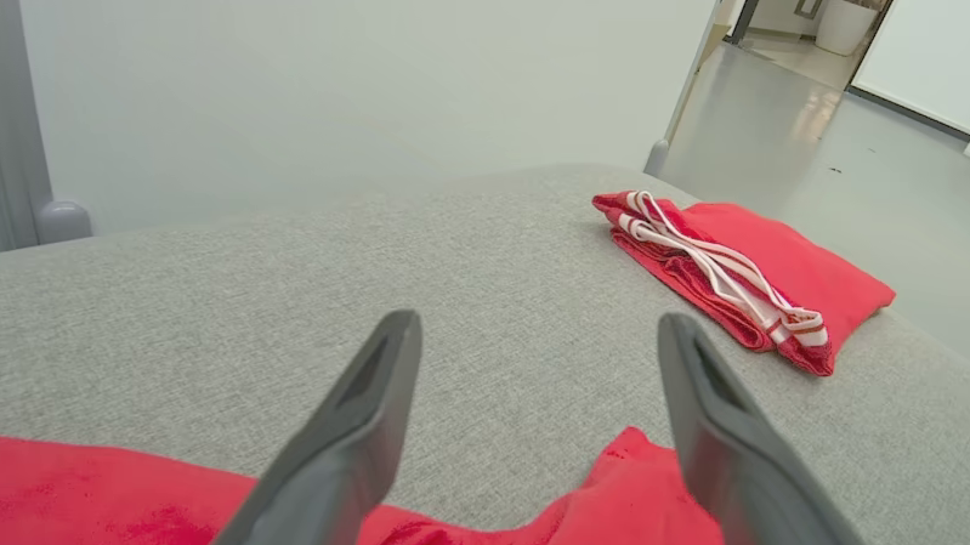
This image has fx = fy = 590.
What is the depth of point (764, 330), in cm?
36.2
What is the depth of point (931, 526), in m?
0.29
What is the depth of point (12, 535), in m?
0.15
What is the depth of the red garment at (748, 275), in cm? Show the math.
True size ~ 19.1 cm
Edges: (607, 194), (849, 334)
Size in pixels = sqrt((849 - 607)**2 + (334 - 194)**2) = 280 px
Distance = focal length * true size / size in pixels = 590 * 19.1 / 280 = 40.2 cm
